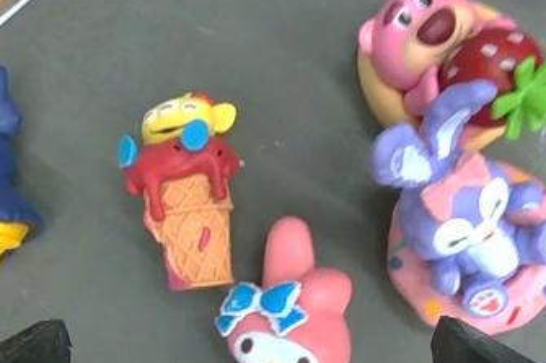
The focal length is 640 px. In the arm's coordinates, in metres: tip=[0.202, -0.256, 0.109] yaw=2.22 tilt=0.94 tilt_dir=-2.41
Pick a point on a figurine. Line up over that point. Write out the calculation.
Figurine: at (284, 326)
Spot straight below the gripper: (268, 325)
Gap right in the picture ≈ 0.005 m
Gap up in the picture ≈ 0.000 m
Picture right, in the arm's axes = (cos(yaw), sin(yaw)) = (cos(2.22), sin(2.22)) = (-0.605, 0.797)
Picture up, in the arm's axes = (-sin(yaw), cos(yaw)) = (-0.797, -0.605)
Move = gap right × picture right + gap up × picture up = 0.005 × (-0.605, 0.797) + 0.000 × (-0.797, -0.605) = (-0.003, 0.004) m
New position = tip + move = (0.202, -0.256) + (-0.003, 0.004) = (0.199, -0.252) m
Distance to move = √((-0.003)² + 0.004²) = 0.005 m
Lined up before moving (within 0.02 m)? 0.005 < 0.02, so yes
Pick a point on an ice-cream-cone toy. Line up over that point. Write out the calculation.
Ice-cream-cone toy: at (181, 168)
Spot straight below the gripper: (268, 325)
Gap right in the picture ≈ -0.029 m
Gap up in the picture ≈ 0.052 m
Picture right, in the arm's axes = (cos(yaw), sin(yaw)) = (cos(2.22), sin(2.22)) = (-0.605, 0.797)
Picture up, in the arm's axes = (-sin(yaw), cos(yaw)) = (-0.797, -0.605)
Move = gap right × picture right + gap up × picture up = -0.029 × (-0.605, 0.797) + 0.052 × (-0.797, -0.605) = (-0.024, -0.055) m
New position = tip + move = (0.202, -0.256) + (-0.024, -0.055) = (0.178, -0.311) m
Distance to move = √((-0.024)² + (-0.055)²) = 0.060 m
Lined up before moving (within 0.02 m)? 0.060 ≥ 0.02, so no
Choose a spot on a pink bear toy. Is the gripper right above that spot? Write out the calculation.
Pink bear toy: at (421, 25)
Spot straight below the gripper: (268, 325)
Gap right in the picture ≈ 0.049 m
Gap up in the picture ≈ 0.096 m
Picture right, in the arm's axes = (cos(yaw), sin(yaw)) = (cos(2.22), sin(2.22)) = (-0.605, 0.797)
Picture up, in the arm's axes = (-sin(yaw), cos(yaw)) = (-0.797, -0.605)
Move = gap right × picture right + gap up × picture up = 0.049 × (-0.605, 0.797) + 0.096 × (-0.797, -0.605) = (-0.106, -0.019) m
New position = tip + move = (0.202, -0.256) + (-0.106, -0.019) = (0.096, -0.275) m
Distance to move = √((-0.106)² + (-0.019)²) = 0.108 m
Lined up (within 0.02 m)? 0.108 ≥ 0.02, so no
